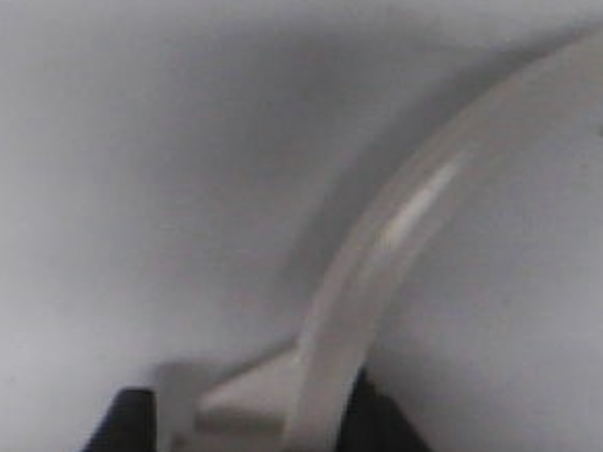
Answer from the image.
Range to the point at x=531, y=450? It's 13.7 centimeters away.
Under 6.8 centimeters from the camera, the point at x=430, y=244? no
How far does the point at x=9, y=197 sit from the point at x=73, y=312? Just about 1.7 centimeters.
How much distance separates the camera from the point at x=9, y=197? About 12.8 centimeters from the camera.
